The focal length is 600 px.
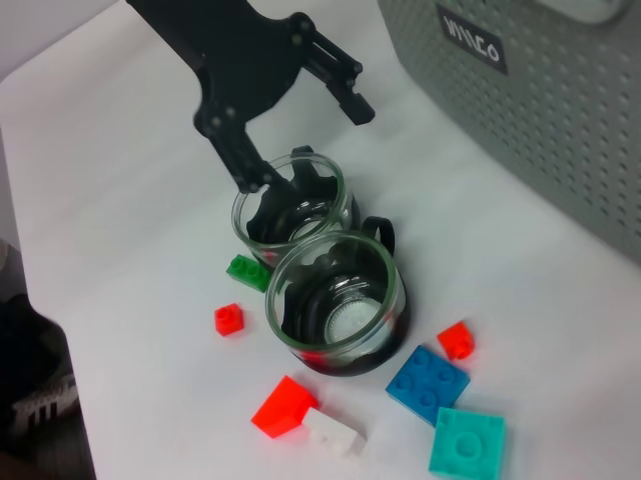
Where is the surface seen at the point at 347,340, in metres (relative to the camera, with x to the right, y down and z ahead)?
(0.010, 0.049, 0.307)

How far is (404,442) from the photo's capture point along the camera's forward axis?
31.3 centimetres

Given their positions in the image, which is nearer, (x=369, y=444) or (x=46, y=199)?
(x=369, y=444)

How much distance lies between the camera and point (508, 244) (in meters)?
0.35

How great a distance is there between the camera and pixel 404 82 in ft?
1.52

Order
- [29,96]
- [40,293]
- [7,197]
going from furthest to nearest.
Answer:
1. [7,197]
2. [29,96]
3. [40,293]

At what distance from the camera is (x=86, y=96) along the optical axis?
2.076 ft

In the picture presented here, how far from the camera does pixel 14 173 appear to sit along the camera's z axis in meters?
0.60

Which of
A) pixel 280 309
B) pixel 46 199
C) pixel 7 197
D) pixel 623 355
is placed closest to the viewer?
pixel 623 355

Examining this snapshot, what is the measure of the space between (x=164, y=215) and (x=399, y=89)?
0.21 m

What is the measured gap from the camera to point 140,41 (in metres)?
0.66

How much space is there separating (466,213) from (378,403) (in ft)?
0.42

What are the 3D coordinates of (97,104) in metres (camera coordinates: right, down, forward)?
(-0.231, -0.140, 0.617)

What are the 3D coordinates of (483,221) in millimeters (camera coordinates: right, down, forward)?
(95, -13, 368)

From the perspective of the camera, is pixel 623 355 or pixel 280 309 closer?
pixel 623 355

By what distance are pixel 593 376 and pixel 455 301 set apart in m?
0.08

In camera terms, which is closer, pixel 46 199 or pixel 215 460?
pixel 215 460

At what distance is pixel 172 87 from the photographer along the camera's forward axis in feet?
1.91

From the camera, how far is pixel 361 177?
42.6cm

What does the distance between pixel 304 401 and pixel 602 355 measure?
0.505 feet

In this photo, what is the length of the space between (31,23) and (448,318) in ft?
2.09

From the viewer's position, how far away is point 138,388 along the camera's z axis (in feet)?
1.30

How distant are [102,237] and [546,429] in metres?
0.37
